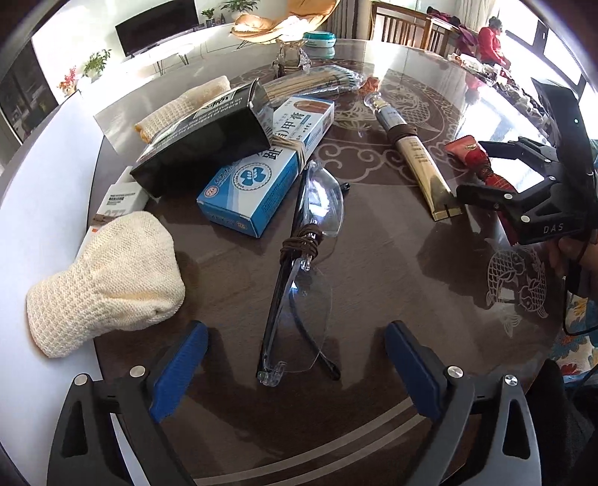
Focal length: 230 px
Q: Would the surface at (438,141) be more than 8.2 cm from the camera in this shot? Write 1 for yes and 0 for no.
A: 1
Q: Of the surface at (230,244) and the surface at (447,154), which has the smaller depth?
A: surface at (230,244)
Q: Answer this for the image: the surface at (188,337) closer to the camera than the surface at (263,328)? Write 1 for yes and 0 for no.
A: 1
Q: Estimate the real-world distance between the surface at (228,117) and the surface at (378,185). (Unit: cm)
A: 11.4
Q: Please determine how far apart the surface at (447,154) and the surface at (263,328) are. (Unit: cm)
A: 23.1
